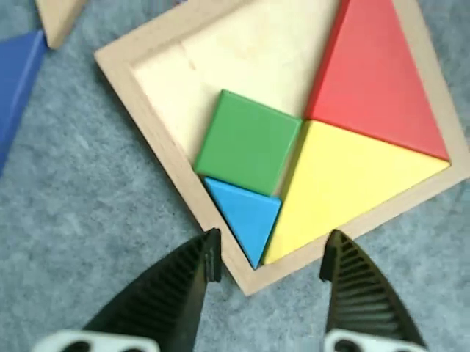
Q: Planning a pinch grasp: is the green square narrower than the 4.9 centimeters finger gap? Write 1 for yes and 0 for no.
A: 1
